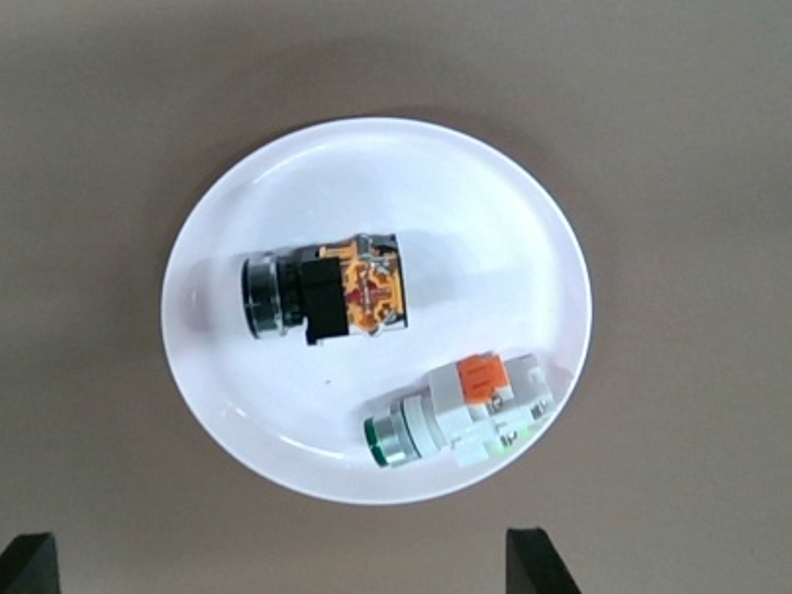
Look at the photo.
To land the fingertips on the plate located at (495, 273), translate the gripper 8.4 centimeters right, 3.7 centimeters up and 17.3 centimeters forward.
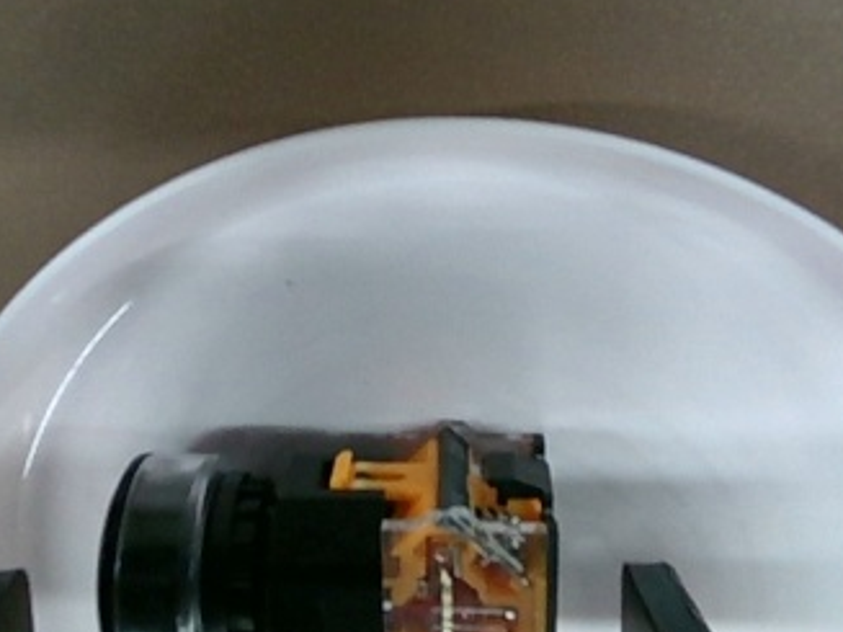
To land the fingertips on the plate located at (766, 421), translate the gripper 6.9 centimeters right, 2.9 centimeters up and 0.6 centimeters back.
